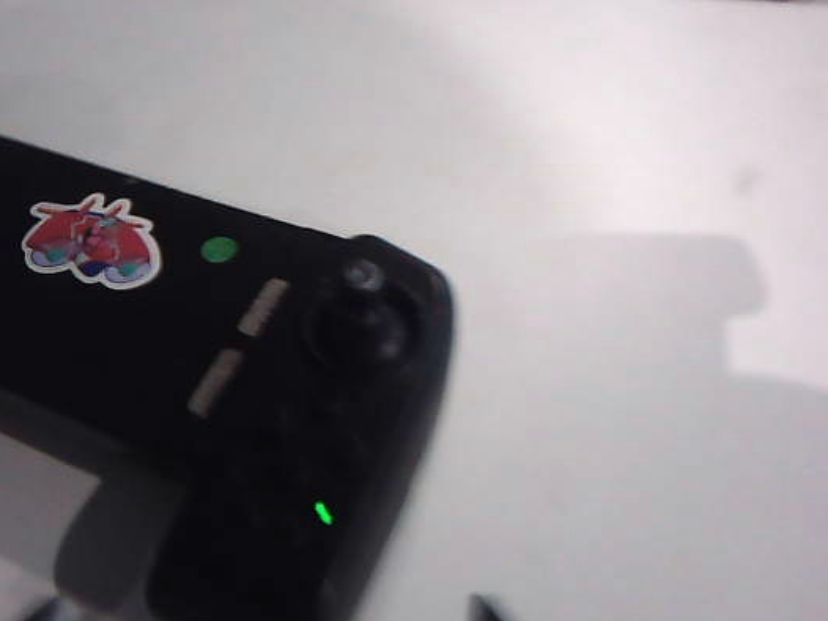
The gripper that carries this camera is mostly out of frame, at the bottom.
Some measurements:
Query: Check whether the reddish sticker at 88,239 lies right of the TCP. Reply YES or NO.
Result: NO
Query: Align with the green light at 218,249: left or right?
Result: Left
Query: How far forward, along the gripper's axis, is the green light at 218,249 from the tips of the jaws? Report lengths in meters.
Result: 0.122 m
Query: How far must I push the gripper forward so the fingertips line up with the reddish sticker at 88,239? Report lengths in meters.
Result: 0.128 m
